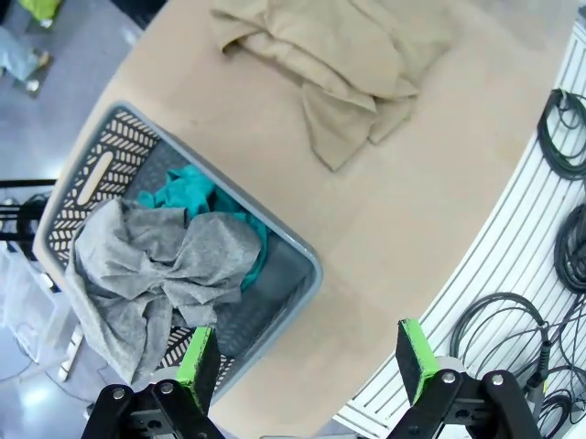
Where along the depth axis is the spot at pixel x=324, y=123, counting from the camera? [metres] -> 0.405 m
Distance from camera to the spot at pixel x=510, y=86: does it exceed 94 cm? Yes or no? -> no
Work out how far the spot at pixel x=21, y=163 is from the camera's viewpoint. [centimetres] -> 151.0 cm
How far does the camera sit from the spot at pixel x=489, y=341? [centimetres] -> 52.4 cm
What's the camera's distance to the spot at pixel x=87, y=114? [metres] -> 1.431 m
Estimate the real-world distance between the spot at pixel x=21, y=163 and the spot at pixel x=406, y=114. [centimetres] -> 212.0 cm
